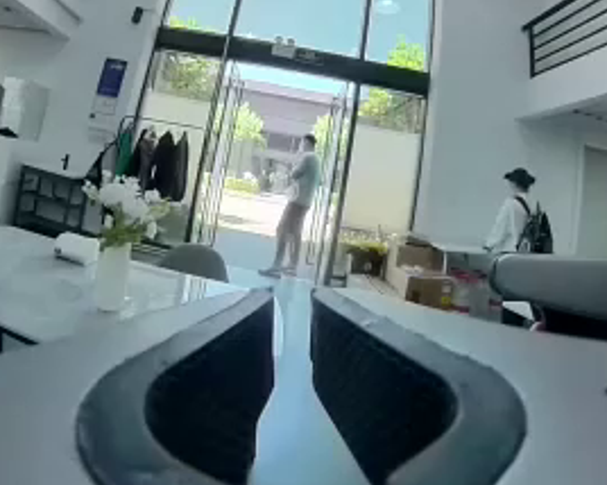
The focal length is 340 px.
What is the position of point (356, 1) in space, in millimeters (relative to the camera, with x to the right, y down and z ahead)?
(639, -2596, 3071)

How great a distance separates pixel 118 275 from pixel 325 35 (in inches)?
131.71

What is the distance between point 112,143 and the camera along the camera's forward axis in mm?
2950

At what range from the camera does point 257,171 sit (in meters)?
3.48

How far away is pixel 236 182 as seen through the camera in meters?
3.48

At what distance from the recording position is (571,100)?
2533 millimetres

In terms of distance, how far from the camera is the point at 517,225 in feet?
8.52

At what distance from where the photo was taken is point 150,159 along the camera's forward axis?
2.96 m

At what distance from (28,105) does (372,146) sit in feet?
11.82

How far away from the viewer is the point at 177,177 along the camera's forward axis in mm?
3068

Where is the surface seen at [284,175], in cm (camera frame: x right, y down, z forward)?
(-20.1, -68.7, 351.6)

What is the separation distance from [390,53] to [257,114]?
63.64 inches

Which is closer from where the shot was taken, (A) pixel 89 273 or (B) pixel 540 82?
(A) pixel 89 273

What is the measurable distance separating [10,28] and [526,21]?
6.08 meters

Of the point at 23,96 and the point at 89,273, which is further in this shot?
the point at 23,96

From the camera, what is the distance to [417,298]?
2730 mm

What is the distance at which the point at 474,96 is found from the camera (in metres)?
3.10

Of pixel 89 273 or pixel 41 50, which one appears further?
pixel 41 50

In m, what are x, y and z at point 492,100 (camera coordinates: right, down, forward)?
(2.025, -1.361, 3.113)

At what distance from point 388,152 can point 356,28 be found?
55.72 inches

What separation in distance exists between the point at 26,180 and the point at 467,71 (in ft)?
15.39
